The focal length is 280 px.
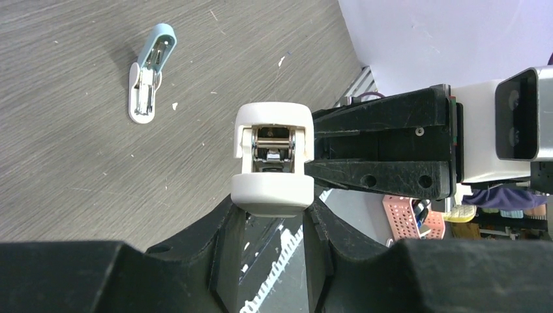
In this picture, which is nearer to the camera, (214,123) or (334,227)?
(334,227)

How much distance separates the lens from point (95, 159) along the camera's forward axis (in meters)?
0.29

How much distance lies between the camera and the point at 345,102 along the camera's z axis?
0.67 metres

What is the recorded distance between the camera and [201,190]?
0.39 metres

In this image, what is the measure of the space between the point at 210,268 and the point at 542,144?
0.470 feet

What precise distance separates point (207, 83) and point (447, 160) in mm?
323

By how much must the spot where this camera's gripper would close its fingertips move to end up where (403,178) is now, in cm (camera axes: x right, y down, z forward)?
(7.9, -0.6, 2.0)

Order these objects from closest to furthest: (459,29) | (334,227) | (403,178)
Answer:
(334,227) < (403,178) < (459,29)

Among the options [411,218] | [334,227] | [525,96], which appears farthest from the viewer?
[411,218]

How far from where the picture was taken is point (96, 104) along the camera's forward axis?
295 millimetres

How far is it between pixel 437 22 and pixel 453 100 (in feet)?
1.90

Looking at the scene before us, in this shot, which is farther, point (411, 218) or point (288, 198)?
point (411, 218)

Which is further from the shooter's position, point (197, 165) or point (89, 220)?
point (197, 165)

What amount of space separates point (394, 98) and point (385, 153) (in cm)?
3.7

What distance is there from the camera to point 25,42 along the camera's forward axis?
255 millimetres

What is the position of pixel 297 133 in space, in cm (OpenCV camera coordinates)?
(0.8, -1.0, 11.0)

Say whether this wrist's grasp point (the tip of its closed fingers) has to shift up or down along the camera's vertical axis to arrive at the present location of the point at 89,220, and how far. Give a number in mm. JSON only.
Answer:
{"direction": "down", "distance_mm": 46}

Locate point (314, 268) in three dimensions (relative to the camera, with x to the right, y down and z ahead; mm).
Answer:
(13, 37, 94)

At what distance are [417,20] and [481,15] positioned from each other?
120mm

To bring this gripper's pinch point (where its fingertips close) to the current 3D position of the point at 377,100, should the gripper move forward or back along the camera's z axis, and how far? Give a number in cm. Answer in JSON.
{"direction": "forward", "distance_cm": 2.6}

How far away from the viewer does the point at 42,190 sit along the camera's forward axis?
26.1cm

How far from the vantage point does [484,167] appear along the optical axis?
0.16m

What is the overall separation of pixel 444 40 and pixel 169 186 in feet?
2.15

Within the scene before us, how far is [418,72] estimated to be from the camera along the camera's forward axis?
703 millimetres

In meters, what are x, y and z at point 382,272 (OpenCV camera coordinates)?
(0.017, 0.018, 0.044)

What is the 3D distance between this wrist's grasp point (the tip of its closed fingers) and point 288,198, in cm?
4.7

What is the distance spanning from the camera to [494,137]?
0.503ft
